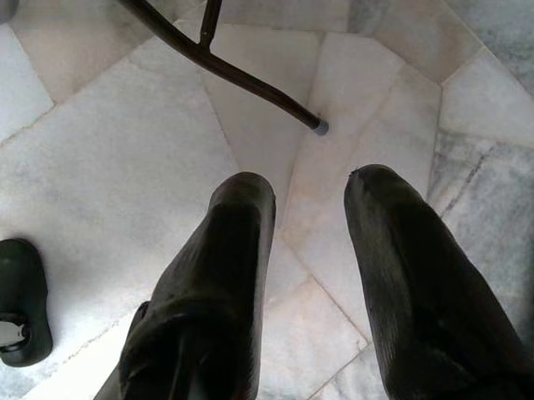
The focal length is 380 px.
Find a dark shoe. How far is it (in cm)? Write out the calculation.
Position in the image: (23, 289)
Opposite edges: (26, 241), (26, 365)
Apparent size = 365 - 241 = 124 px
Real size: about 18.8 cm
Distance from the camera = focal length * real size / apparent size = 380 * 18.8 / 124 = 57.6 cm
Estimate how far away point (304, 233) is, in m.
0.649
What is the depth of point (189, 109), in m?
0.616
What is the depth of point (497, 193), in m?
0.693
